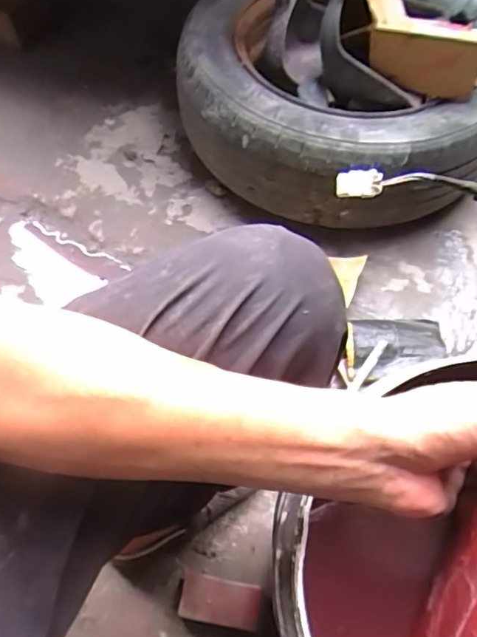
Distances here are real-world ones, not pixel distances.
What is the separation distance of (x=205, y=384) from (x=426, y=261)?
27.51 inches

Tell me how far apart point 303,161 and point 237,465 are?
609 mm

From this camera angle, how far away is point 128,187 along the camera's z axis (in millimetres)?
967

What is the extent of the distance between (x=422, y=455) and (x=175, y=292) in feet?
0.554

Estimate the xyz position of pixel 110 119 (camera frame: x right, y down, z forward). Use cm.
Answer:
(-25.7, -39.8, 104.6)

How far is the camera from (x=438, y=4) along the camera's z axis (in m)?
1.032

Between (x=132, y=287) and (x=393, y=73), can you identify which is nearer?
(x=132, y=287)

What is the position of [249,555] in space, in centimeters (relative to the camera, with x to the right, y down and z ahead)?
(1.5, 30.8, 66.5)

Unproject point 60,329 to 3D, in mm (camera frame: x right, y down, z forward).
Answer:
(-101, 6, 289)

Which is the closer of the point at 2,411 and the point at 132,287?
the point at 2,411

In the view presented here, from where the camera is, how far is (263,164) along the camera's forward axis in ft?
2.689

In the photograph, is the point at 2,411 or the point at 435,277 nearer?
the point at 2,411

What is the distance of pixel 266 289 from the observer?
12.53 inches

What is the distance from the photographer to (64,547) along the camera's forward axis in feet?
1.087

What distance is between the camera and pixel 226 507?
2.194ft

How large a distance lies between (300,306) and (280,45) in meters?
0.712

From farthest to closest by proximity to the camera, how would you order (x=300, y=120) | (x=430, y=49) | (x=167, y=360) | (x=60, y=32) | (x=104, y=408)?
(x=60, y=32) > (x=430, y=49) > (x=300, y=120) > (x=167, y=360) > (x=104, y=408)

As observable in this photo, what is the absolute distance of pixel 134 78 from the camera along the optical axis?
1.295 metres

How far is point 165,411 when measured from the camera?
271mm

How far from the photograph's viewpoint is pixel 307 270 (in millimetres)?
327

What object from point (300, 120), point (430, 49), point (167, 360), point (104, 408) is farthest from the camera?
point (430, 49)

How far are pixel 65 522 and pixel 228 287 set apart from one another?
185mm

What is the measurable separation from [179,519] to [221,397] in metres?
0.150
